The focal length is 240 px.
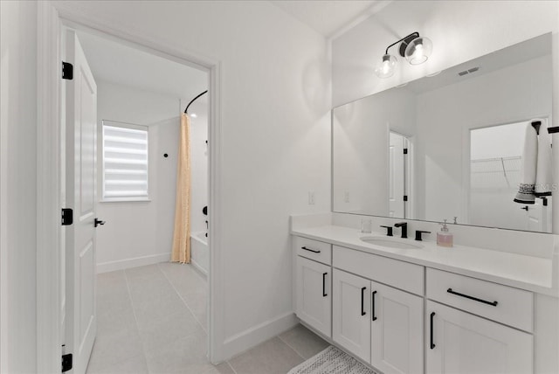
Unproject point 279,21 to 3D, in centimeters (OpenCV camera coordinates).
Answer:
(0, -140, 201)

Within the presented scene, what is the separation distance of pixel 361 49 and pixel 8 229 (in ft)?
8.72

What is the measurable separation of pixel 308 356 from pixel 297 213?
42.3 inches

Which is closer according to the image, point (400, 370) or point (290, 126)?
point (400, 370)

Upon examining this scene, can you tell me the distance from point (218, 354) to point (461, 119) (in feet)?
7.58

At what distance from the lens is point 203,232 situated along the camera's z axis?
13.4ft

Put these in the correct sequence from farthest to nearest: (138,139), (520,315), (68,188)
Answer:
(138,139)
(68,188)
(520,315)

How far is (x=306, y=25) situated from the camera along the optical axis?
2.20 m

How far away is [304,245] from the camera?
1.97 metres

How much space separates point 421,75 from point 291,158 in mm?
1168

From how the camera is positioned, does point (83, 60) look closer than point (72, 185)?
No

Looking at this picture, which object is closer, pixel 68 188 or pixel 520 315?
pixel 520 315

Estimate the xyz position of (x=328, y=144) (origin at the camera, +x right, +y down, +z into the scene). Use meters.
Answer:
(0.50, -0.43, 2.39)

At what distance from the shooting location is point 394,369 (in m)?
1.35

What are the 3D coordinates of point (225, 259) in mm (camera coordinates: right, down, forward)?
(-388, 520, 1707)

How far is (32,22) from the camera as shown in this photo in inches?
44.1

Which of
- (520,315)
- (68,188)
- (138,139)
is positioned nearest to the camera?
(520,315)

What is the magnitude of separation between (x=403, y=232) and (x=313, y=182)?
87 centimetres

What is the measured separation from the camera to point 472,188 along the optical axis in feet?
5.04

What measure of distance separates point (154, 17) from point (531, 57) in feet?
7.16

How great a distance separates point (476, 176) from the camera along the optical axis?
152cm

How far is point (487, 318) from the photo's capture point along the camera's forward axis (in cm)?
104

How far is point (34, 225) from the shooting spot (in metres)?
1.13
